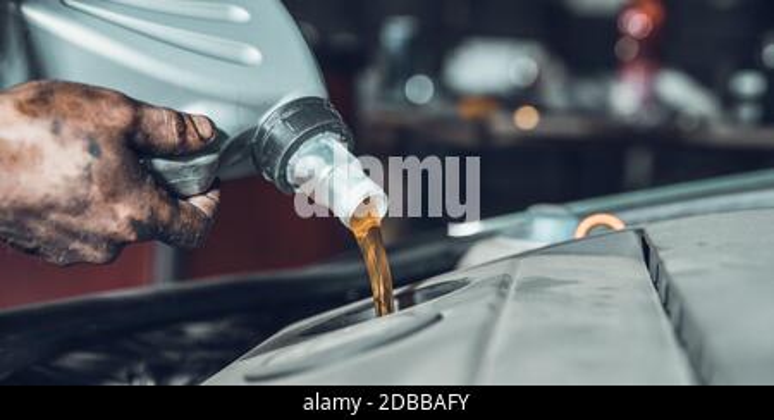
The distance between the camera and the bottle spout comes out to 807 mm.
The canister nozzle appears at a camera distance of 815 mm.
Of the spot at pixel (215,12) and the spot at pixel (755,315), the one in front from the camera's view is the spot at pixel (755,315).
As far as I can tell, the spot at pixel (757,345) is 648 mm from the camera.
The straight-line distance between the bottle spout at (336,179) and the canister nozzle at (317,159) is 17 mm.
The distance between the camera and the spot at pixel (719,326) comes out to 661 mm.
